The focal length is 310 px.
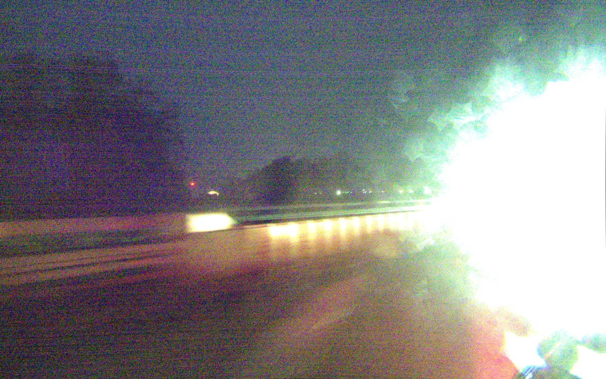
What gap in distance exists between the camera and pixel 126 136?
125 ft

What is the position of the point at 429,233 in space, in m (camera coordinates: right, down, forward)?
(3.65, 1.29, 8.75)

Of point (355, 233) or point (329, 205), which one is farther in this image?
point (329, 205)

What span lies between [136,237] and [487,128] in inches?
478

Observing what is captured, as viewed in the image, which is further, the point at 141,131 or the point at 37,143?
the point at 141,131

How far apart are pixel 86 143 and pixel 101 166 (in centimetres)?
333

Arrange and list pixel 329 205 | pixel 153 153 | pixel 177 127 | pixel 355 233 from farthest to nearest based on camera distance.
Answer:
pixel 177 127
pixel 153 153
pixel 329 205
pixel 355 233

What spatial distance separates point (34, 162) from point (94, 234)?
859 inches

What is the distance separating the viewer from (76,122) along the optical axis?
34.3m

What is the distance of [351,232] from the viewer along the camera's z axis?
746 cm

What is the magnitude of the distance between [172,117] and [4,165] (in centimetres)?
2841

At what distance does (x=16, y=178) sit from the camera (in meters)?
21.2

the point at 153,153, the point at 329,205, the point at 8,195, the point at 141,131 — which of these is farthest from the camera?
the point at 153,153

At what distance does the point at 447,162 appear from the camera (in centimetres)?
1234

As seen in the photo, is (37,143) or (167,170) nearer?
(37,143)

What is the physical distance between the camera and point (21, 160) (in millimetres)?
22323

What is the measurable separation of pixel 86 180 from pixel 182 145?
2894cm

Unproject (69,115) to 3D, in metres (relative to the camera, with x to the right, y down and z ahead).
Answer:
(-22.47, -6.62, 30.63)

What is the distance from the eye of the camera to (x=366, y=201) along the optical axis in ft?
65.2

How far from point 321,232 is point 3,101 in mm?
24382

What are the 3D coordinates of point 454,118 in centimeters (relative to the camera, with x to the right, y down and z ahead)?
(609, -254, 1231)

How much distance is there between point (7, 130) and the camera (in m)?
19.4

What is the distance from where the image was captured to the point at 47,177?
70.2 ft
